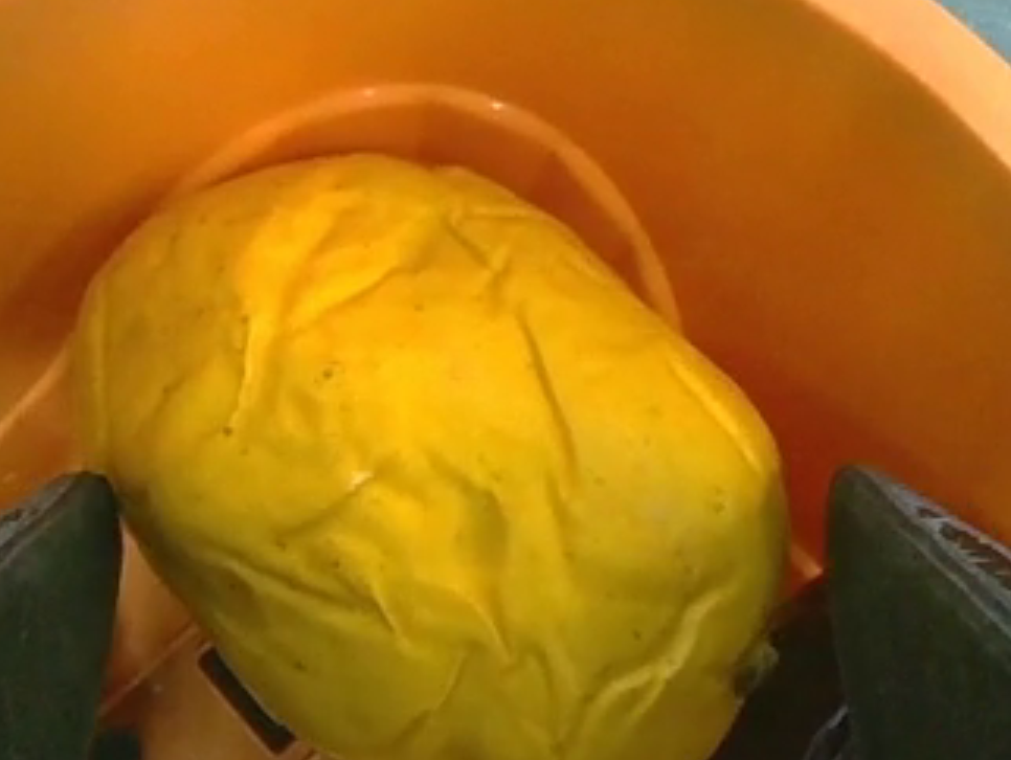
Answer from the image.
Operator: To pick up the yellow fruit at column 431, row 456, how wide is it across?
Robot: 57 millimetres
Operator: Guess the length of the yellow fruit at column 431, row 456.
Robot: 83 millimetres
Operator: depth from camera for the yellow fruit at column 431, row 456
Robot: 129 millimetres
